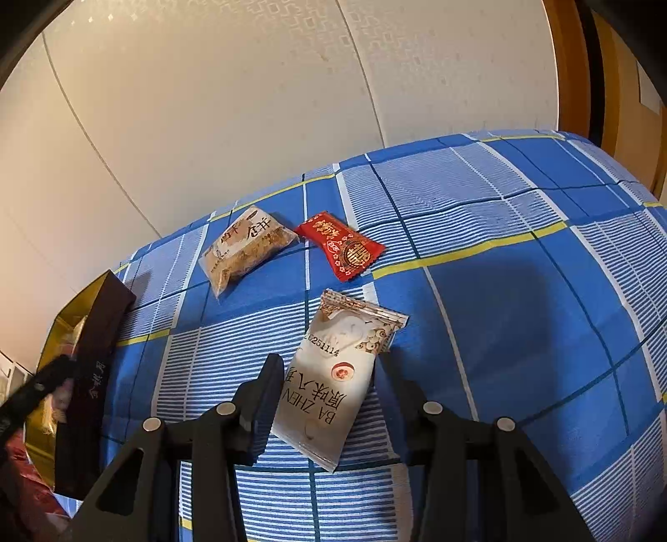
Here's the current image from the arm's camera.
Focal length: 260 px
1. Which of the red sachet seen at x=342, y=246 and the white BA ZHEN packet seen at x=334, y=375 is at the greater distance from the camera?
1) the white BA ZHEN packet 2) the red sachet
2
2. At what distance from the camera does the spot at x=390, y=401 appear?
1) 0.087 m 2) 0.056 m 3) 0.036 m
1
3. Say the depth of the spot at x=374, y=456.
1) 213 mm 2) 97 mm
2
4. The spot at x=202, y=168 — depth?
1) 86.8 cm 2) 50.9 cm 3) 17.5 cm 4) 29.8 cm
4
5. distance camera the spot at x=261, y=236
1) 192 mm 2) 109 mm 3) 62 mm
1
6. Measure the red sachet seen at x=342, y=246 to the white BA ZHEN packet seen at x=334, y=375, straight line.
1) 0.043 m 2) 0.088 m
2
